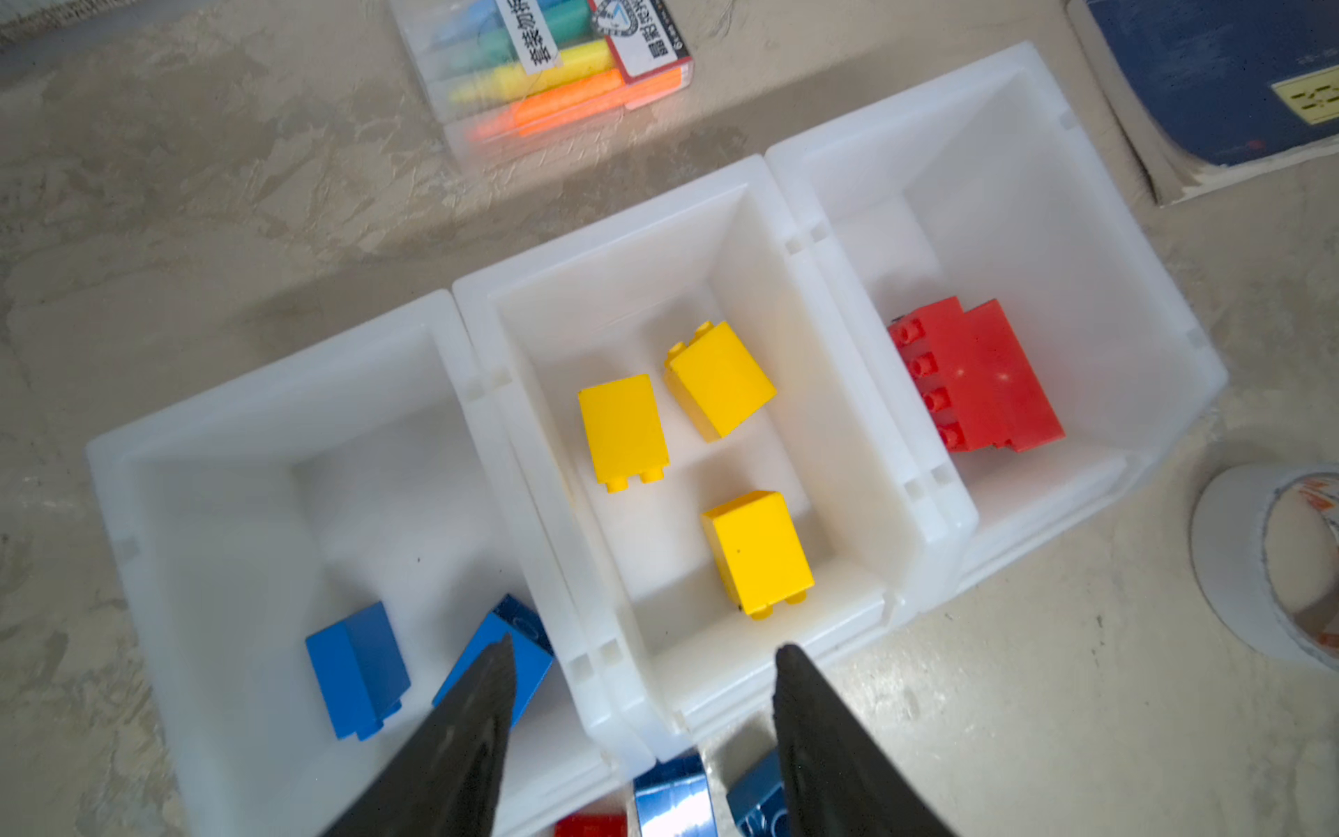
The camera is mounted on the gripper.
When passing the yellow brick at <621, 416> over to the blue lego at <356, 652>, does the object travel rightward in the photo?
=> No.
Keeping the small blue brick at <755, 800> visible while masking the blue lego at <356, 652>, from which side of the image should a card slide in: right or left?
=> Left.
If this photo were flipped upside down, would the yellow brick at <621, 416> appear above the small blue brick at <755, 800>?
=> No.
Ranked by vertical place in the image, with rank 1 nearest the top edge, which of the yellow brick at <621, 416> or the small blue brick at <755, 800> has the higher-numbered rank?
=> The small blue brick.
